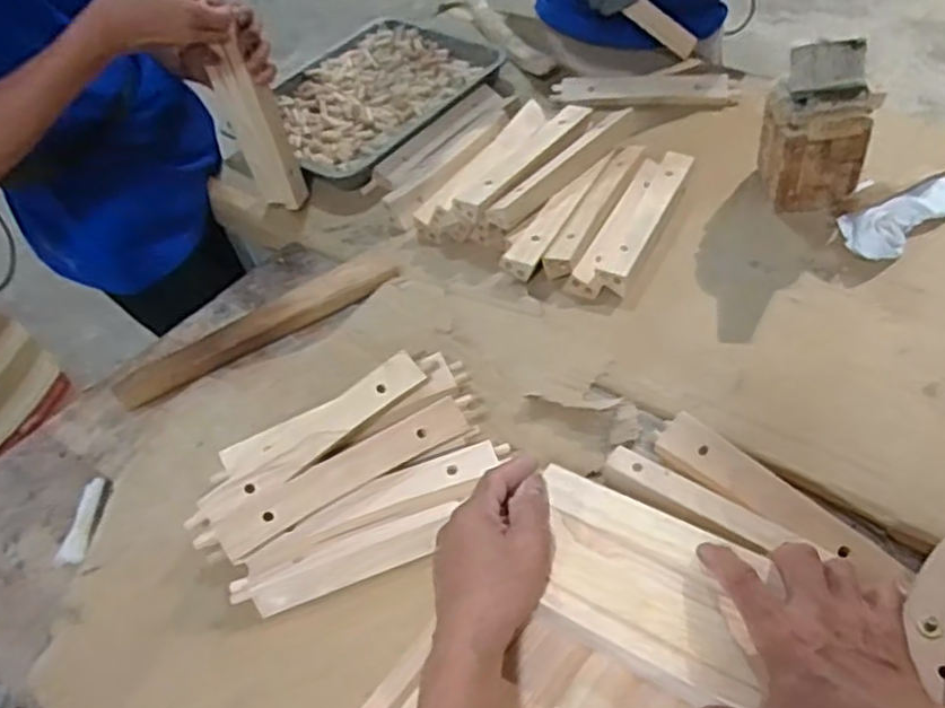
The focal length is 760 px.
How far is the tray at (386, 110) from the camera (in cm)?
120.4
